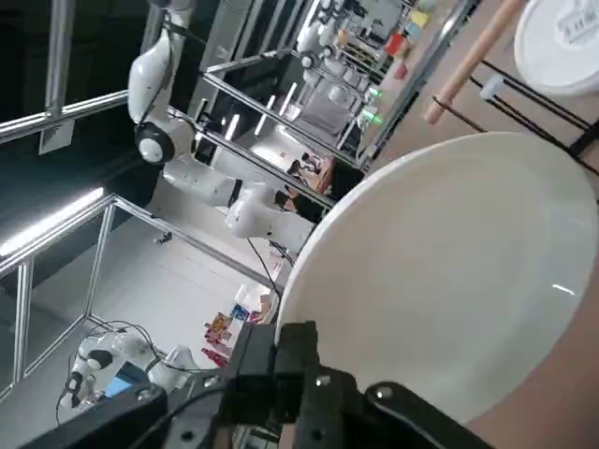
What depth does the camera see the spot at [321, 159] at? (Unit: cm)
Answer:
656.5
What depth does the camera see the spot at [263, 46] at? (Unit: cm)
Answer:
567.1
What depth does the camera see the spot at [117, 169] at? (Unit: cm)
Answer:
507.6
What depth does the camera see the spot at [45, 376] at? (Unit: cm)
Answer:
361.0
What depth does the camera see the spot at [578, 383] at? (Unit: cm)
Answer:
26.4
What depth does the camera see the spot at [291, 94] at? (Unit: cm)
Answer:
695.3
